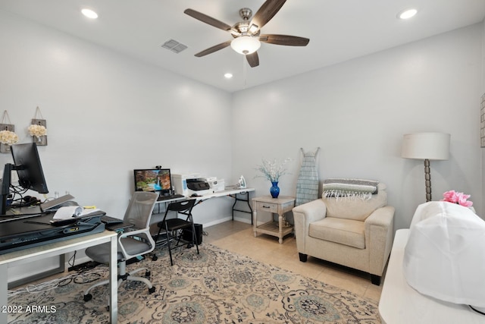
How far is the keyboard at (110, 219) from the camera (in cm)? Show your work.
Endpoints: (102, 217), (121, 223)
Real size ≈ 17.3 cm
Apparent size = sqrt((121 - 102)^2 + (223 - 217)^2) = 20 px
Focal length ≈ 220 px
Distance from the camera = focal length * real size / apparent size = 220 * 17.3 / 20 = 190.3 cm
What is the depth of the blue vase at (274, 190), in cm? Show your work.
Endpoints: (274, 181), (274, 198)
Real size ≈ 28.3 cm
Apparent size = 198 - 181 = 17 px
Distance from the camera = focal length * real size / apparent size = 220 * 28.3 / 17 = 366.2 cm
